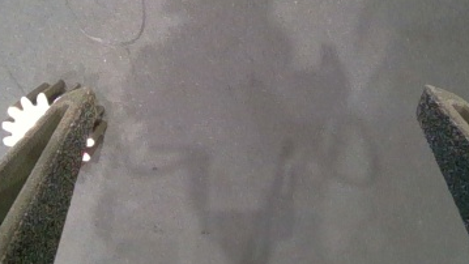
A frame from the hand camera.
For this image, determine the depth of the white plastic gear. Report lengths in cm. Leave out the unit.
22.8

